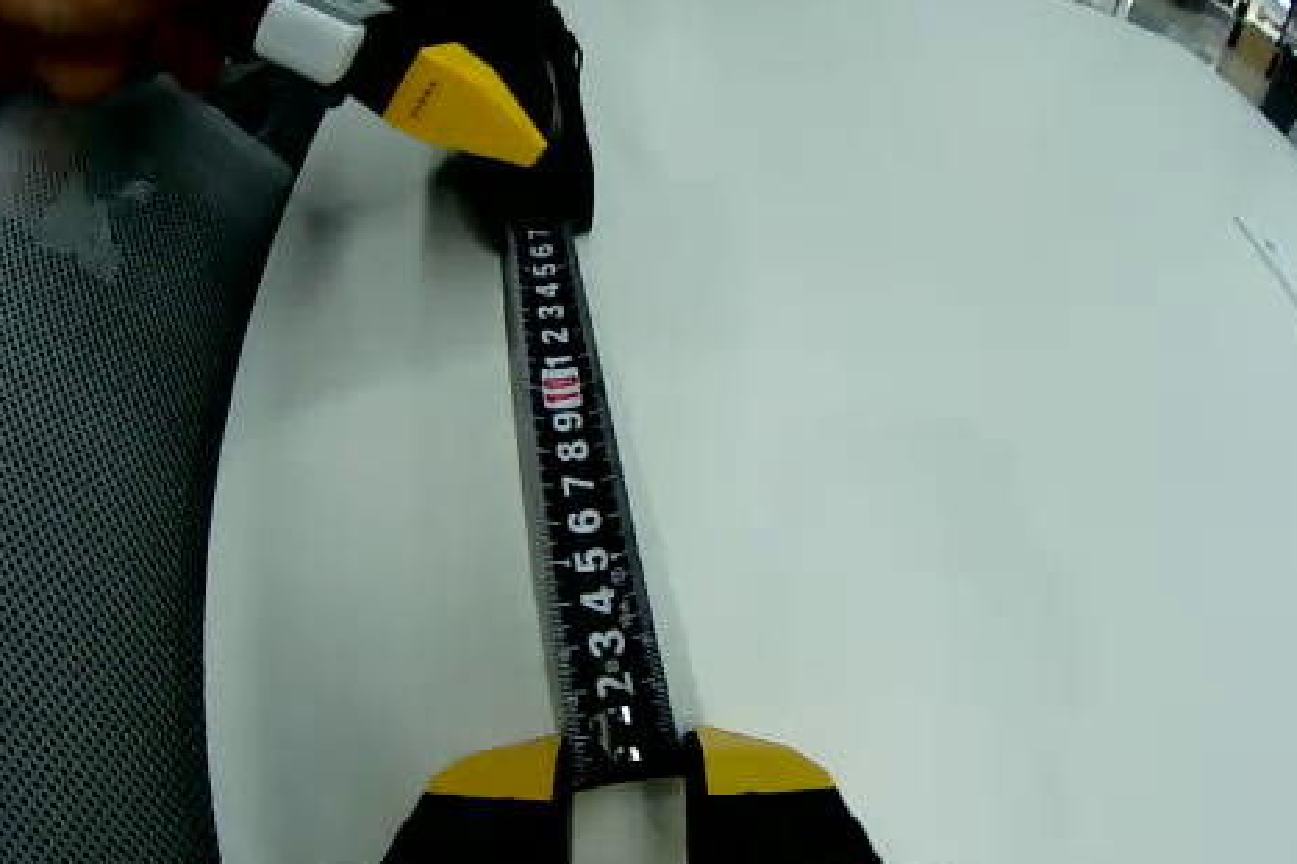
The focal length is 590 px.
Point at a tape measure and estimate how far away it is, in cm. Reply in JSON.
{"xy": [620, 732], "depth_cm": 11.1}
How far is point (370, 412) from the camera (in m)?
0.178
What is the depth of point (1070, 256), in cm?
19.2
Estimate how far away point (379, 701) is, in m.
0.135
